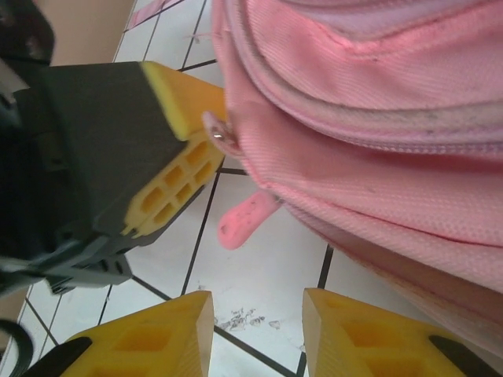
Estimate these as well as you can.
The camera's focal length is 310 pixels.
[request] Which way and how far, horizontally and vertically, to line the fingers up with the backpack at pixel <377, 118>? Answer in a sentence.
[reply] Correction is 2.7 cm to the right and 5.6 cm up.
